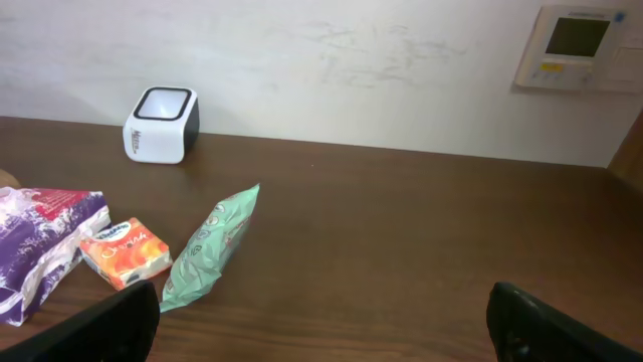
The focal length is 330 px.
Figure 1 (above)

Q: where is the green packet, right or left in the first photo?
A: left
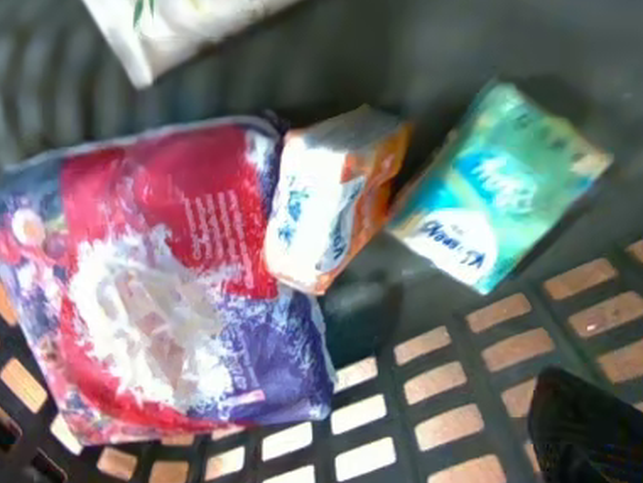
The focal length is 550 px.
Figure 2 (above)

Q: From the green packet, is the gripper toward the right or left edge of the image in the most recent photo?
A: left
